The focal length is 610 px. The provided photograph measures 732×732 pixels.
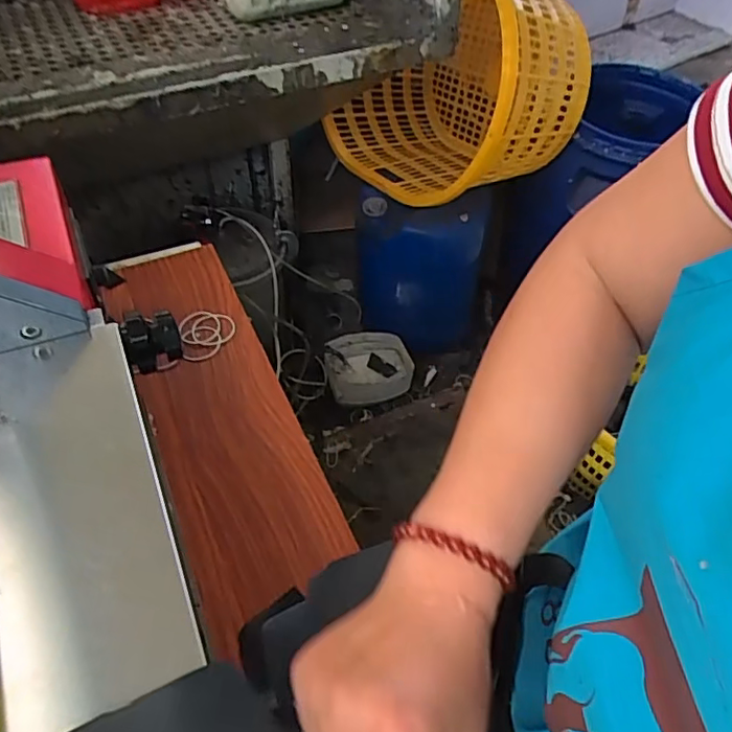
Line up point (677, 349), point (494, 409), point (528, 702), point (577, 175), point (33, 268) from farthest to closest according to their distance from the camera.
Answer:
point (577, 175)
point (33, 268)
point (528, 702)
point (494, 409)
point (677, 349)

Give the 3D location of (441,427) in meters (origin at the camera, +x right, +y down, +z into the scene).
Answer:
(0.173, 0.139, 1.390)

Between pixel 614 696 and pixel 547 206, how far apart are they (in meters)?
1.355

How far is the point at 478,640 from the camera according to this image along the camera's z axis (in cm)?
26.8

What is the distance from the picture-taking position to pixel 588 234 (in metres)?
0.332

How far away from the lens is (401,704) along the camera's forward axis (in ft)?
0.768

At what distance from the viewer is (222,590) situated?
496mm

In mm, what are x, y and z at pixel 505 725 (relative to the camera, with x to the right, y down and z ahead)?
(87, 224, 381)

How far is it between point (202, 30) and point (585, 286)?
0.839 m

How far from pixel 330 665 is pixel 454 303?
125.8 cm

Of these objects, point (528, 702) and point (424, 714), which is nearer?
point (424, 714)

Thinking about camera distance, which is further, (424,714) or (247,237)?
(247,237)

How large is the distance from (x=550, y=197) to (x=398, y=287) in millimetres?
405

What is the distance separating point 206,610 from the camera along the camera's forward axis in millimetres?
485

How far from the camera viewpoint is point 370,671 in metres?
0.248

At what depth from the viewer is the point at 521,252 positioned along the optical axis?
1.620 m

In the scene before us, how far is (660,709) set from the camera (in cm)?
21.6

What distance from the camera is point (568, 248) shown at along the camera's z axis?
0.338 metres

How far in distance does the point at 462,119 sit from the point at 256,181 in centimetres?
51.7

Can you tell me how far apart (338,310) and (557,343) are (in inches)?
52.28

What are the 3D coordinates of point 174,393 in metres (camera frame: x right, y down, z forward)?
(-0.193, 0.028, 0.613)

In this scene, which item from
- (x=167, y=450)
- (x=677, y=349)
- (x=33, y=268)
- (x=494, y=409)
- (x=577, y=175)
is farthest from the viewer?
(x=577, y=175)

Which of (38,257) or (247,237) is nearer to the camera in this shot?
(38,257)
